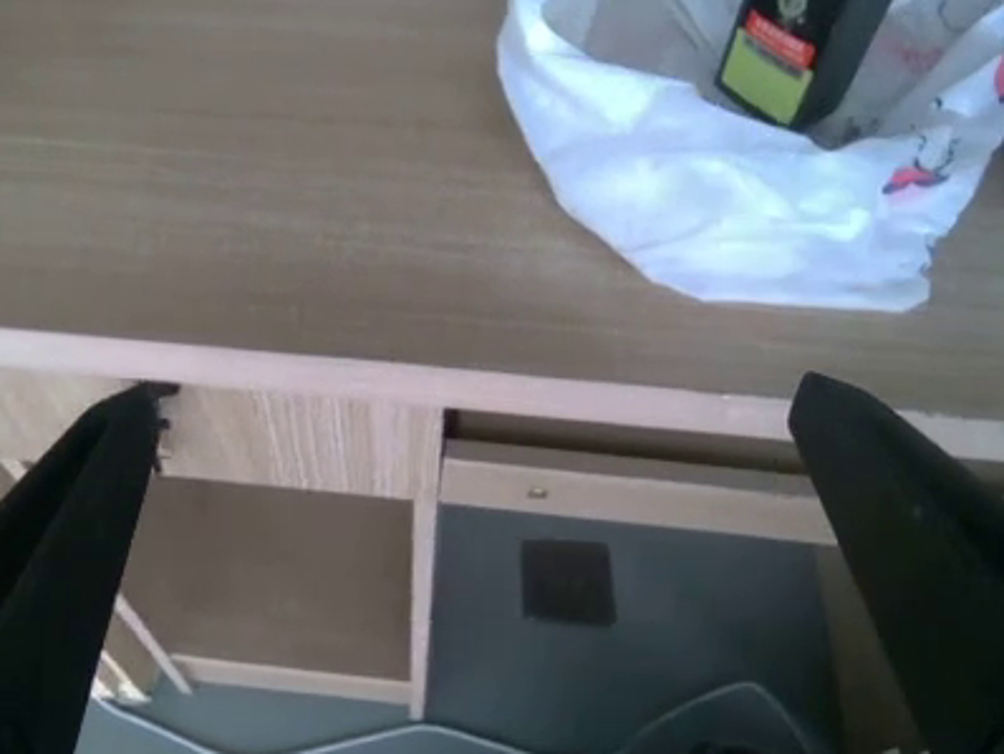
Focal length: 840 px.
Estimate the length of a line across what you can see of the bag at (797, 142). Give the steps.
Actual size ≈ 22.1 cm
Edges: (528, 142), (1000, 142)
Apparent size = 1000 − 528 = 472 px
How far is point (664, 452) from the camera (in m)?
0.467
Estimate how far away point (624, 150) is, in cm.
36.8
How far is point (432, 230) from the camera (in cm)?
41.2
